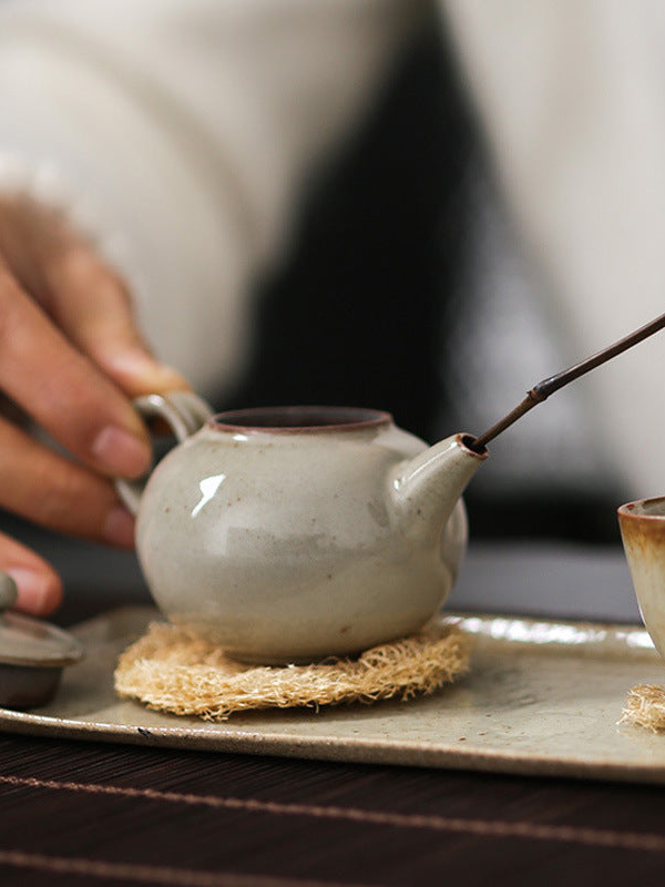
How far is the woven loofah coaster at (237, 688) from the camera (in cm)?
73.4
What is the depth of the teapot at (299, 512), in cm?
73.1
